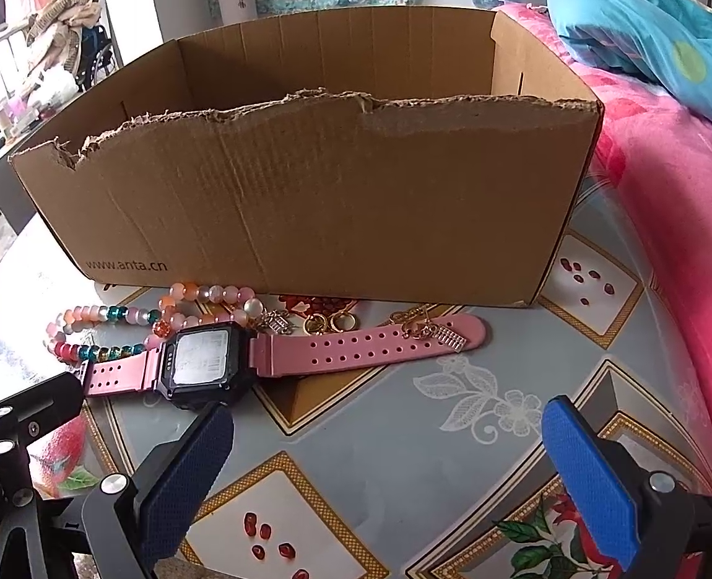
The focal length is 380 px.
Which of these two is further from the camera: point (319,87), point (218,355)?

Point (319,87)

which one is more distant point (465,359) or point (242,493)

Point (465,359)

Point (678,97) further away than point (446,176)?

Yep

